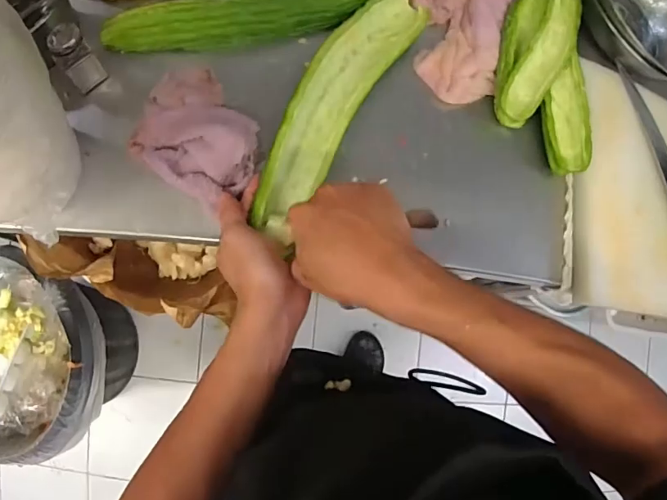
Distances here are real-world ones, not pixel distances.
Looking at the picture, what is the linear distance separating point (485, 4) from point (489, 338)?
1.394 feet

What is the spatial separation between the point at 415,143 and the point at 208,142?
21.8cm

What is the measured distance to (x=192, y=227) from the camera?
47.7cm

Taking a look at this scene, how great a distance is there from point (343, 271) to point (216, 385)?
0.436 ft

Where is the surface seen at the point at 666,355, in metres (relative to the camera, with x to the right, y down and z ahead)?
(1.268, 0.339, 1.554)

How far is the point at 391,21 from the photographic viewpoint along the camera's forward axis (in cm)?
53.7

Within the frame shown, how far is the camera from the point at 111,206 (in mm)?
465

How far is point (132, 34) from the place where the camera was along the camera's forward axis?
0.468 metres

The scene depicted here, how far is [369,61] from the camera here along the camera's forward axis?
519 millimetres

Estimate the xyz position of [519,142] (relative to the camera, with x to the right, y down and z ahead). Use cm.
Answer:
(21.5, -12.8, 54.4)

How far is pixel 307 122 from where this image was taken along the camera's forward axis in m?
0.488

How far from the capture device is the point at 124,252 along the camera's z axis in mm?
686

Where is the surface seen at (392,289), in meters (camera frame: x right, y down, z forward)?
(0.039, 0.026, 0.330)

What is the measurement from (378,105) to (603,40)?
34.8cm

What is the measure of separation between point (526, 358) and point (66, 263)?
591 mm

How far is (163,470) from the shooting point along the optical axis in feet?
1.099

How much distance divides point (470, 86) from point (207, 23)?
0.961 ft

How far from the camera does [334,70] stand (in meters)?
0.502
